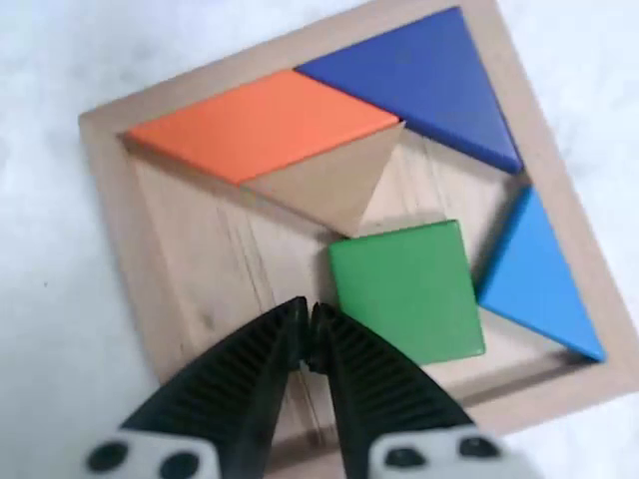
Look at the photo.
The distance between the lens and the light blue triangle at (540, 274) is 14 centimeters.
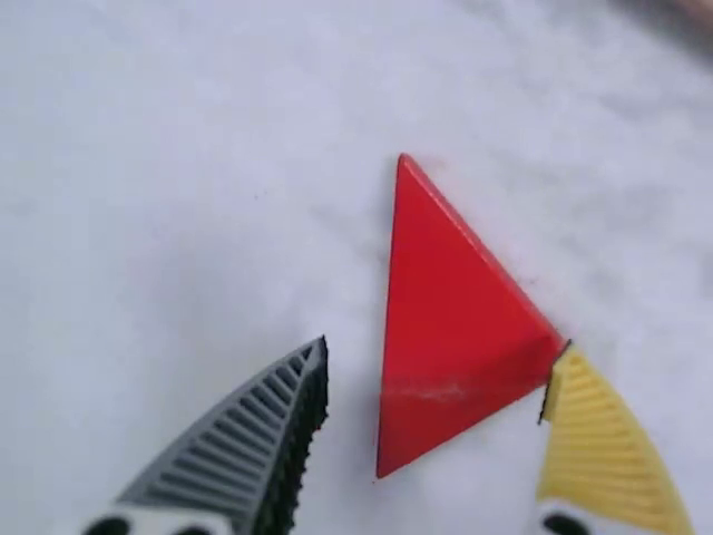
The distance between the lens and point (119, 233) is 18 centimeters.
